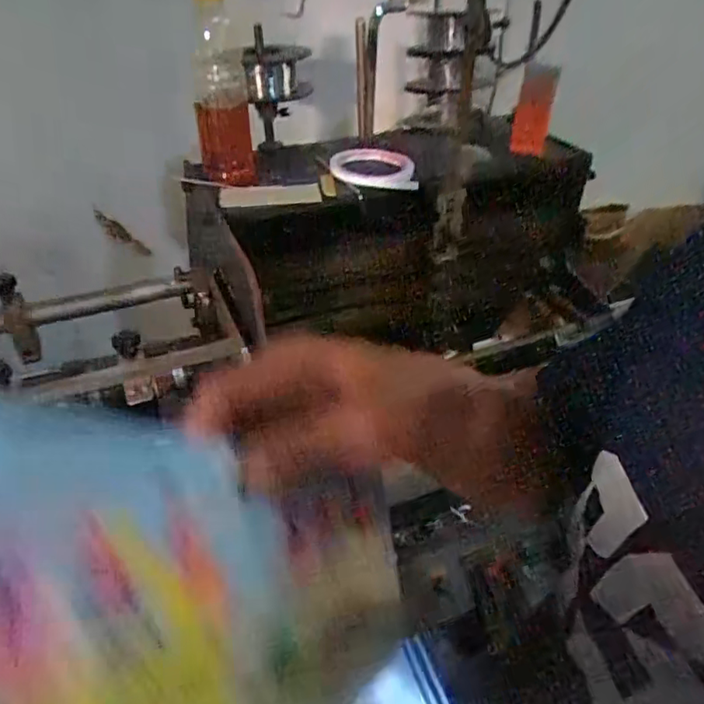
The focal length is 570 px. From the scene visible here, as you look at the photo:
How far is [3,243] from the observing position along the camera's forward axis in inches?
40.47

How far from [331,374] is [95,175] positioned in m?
0.82

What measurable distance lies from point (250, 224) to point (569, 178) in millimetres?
429

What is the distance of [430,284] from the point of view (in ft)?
2.46

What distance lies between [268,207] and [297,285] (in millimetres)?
109

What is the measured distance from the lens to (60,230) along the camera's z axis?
102.0cm

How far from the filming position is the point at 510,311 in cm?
82.0

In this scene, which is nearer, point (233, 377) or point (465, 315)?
point (233, 377)

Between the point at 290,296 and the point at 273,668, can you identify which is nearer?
the point at 273,668

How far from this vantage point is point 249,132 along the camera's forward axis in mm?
781

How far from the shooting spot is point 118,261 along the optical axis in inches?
43.97

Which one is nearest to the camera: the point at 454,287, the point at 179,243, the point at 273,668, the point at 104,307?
the point at 273,668

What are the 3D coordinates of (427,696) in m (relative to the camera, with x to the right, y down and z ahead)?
(0.039, 0.178, 0.295)

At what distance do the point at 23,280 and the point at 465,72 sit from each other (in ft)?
2.89

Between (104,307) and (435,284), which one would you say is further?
(435,284)

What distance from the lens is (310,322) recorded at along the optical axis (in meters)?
0.72

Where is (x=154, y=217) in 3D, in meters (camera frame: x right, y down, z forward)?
(-0.366, -0.248, 1.054)

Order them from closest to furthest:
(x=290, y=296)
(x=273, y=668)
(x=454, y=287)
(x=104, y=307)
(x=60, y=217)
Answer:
(x=273, y=668), (x=104, y=307), (x=290, y=296), (x=454, y=287), (x=60, y=217)

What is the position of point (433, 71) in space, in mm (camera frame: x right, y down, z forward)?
(114, -391, 794)

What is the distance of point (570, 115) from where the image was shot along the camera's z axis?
0.73 m

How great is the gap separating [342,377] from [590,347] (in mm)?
610

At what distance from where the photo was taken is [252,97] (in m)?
0.71

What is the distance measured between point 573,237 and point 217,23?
529 mm
